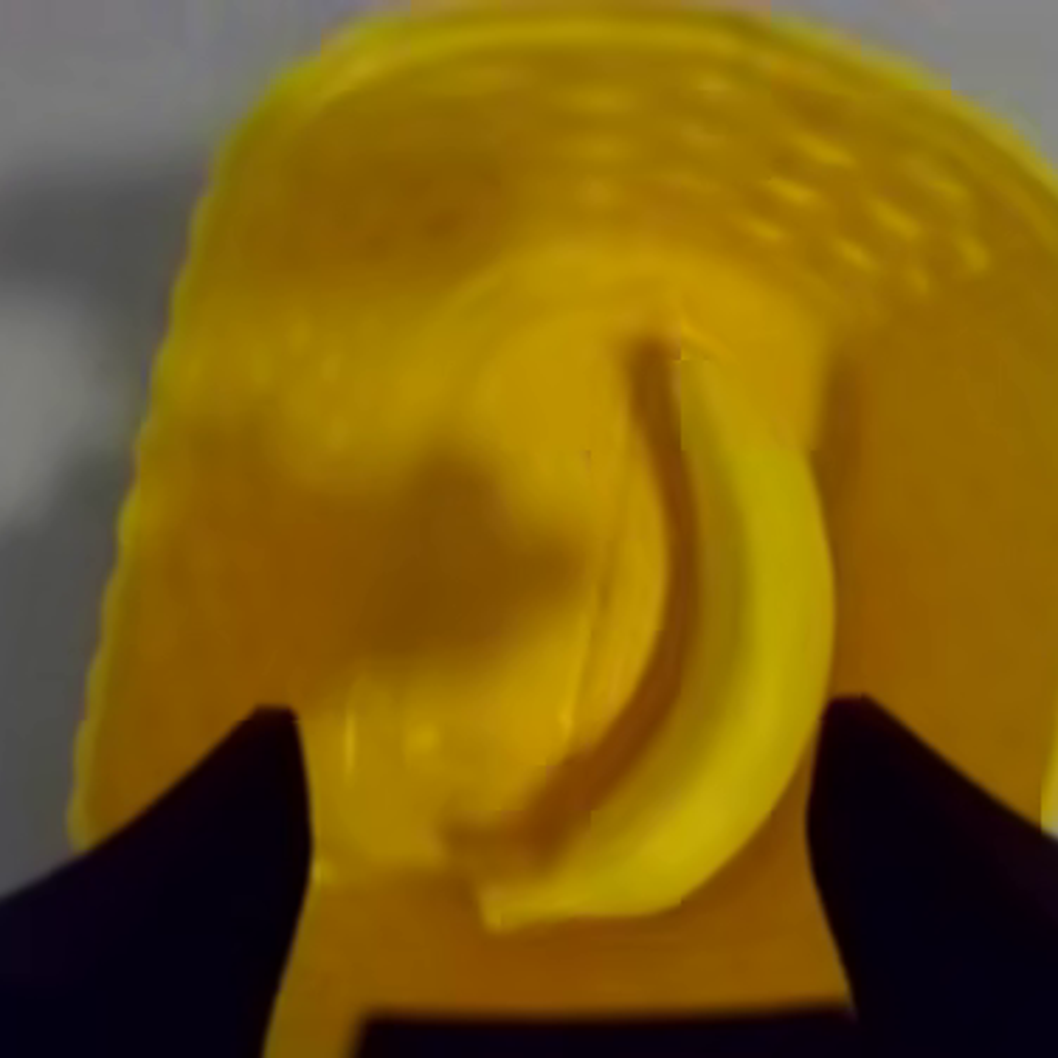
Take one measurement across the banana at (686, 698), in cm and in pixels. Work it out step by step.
Real size ≈ 14.0 cm
Endpoints: (608, 917), (779, 440)
Size in the image = √((779 − 608)² + (917 − 440)²) = 507 px
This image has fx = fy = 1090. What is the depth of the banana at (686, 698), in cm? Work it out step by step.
Depth = focal length × real size / size in the image = 1090 × 14.0 / 507 = 30.1 cm
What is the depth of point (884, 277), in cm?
26.3
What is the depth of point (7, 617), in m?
0.313
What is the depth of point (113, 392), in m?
0.320
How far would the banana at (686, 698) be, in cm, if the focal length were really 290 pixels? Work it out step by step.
Depth = focal length × real size / size in the image = 290 × 14.0 / 507 = 8.0 cm
